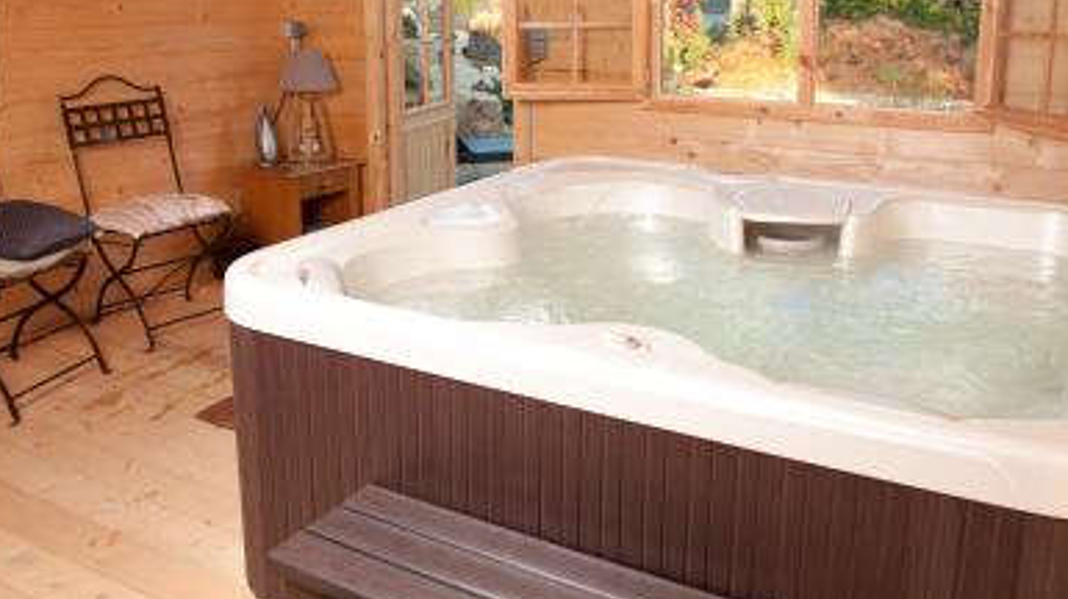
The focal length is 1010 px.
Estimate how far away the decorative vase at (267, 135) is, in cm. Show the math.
Edge pixels: (263, 105), (271, 165)
Real span ≈ 26.0 cm
Apparent span = √((271 - 263)² + (165 - 105)²) = 61 px
Distance = focal length · real span / apparent span = 1010 · 26.0 / 61 = 430.5 cm
